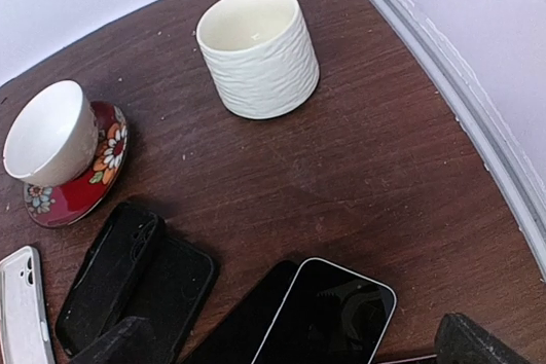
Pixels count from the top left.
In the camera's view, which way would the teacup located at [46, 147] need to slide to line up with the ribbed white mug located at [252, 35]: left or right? Right
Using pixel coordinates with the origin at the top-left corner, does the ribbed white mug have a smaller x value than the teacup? No
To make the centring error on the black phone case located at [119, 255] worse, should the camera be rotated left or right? Right
